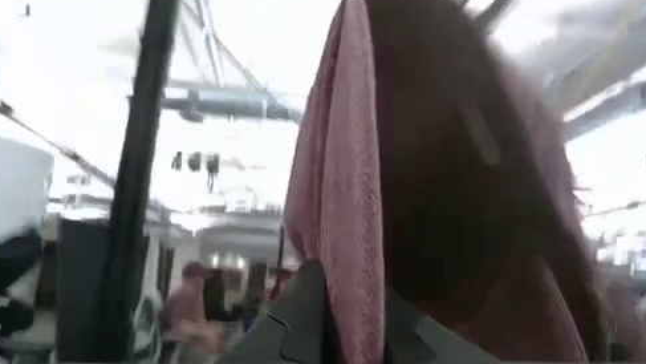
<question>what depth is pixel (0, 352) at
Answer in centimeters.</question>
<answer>Close to 255.2 cm.</answer>
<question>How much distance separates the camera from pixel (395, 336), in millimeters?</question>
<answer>The depth is 67 mm.</answer>
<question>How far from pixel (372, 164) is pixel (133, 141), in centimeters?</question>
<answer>That's roughly 53.3 cm.</answer>
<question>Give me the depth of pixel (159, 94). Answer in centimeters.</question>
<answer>About 58.0 cm.</answer>
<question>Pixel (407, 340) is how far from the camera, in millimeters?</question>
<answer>Depth: 66 mm.</answer>
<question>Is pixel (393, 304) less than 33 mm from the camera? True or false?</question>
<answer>False.</answer>
